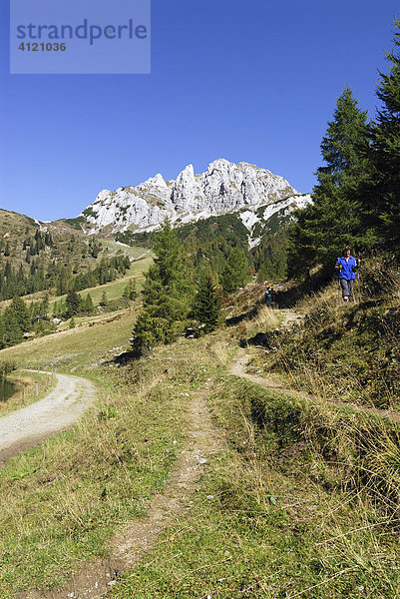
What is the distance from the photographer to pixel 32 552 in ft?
17.6

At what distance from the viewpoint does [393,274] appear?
11.3 meters

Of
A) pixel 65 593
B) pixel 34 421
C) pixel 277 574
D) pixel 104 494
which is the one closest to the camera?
pixel 277 574

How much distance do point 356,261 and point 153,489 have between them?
13.1m

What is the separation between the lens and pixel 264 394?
8.51 m

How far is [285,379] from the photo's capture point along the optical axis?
9812 millimetres

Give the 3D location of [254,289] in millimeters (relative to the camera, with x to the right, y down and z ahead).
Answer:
(8496, -1622, 48594)

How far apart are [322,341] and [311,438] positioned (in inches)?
200

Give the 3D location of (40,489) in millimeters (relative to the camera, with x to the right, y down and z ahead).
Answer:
(-4606, 5484, 9055)

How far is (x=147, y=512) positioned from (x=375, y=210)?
15681 mm

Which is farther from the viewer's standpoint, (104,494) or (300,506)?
(104,494)

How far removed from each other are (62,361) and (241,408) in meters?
52.0

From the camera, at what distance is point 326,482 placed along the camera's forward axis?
16.4ft

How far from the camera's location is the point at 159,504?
5867 millimetres

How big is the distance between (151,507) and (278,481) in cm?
240

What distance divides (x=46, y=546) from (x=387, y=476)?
223 inches

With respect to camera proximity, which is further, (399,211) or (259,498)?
(399,211)

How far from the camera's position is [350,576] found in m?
3.34

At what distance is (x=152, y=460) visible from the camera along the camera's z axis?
7426mm

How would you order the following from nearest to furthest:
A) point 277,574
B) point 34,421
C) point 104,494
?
point 277,574 < point 104,494 < point 34,421

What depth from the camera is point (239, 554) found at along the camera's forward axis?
4.11m

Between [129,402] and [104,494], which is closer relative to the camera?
[104,494]

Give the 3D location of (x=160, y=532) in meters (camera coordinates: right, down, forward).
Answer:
(-0.64, 3.76, 5.06)
